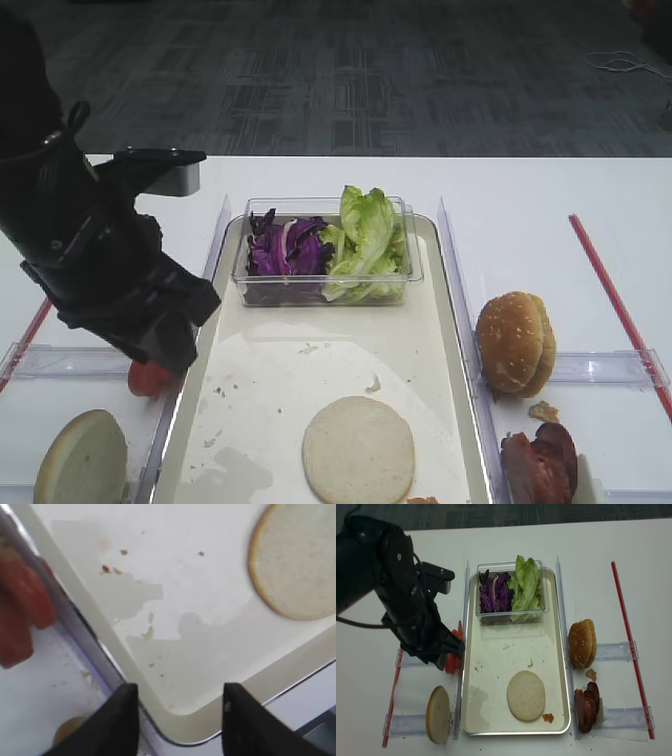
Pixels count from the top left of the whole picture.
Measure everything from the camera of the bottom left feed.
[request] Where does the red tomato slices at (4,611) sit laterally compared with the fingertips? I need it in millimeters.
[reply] 81mm to the left.
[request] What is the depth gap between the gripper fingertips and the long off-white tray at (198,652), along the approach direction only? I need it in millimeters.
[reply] ~117mm.
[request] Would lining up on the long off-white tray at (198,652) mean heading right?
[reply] Yes.
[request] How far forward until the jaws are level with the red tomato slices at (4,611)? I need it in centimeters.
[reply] ~4.8cm.
